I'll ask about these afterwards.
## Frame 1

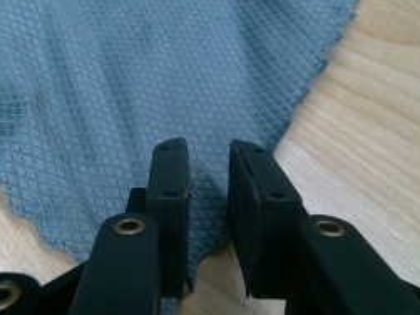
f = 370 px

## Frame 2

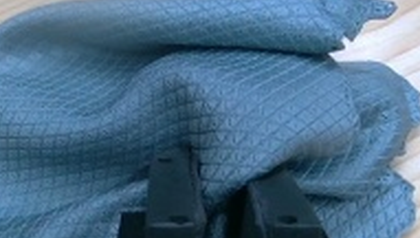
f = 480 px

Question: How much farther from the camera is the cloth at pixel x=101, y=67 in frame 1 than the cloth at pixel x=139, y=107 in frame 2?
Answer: 29 millimeters

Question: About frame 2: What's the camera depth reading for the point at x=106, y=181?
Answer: 107 millimeters

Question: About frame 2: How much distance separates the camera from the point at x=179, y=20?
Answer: 109 millimeters

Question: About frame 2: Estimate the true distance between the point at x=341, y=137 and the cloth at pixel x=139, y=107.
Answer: 42 millimeters

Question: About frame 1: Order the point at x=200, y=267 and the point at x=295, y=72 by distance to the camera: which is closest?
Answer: the point at x=200, y=267

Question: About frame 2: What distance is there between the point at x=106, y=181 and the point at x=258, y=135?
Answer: 37 millimeters

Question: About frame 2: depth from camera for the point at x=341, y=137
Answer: 100 millimeters

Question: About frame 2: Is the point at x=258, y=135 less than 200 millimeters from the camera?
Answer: yes

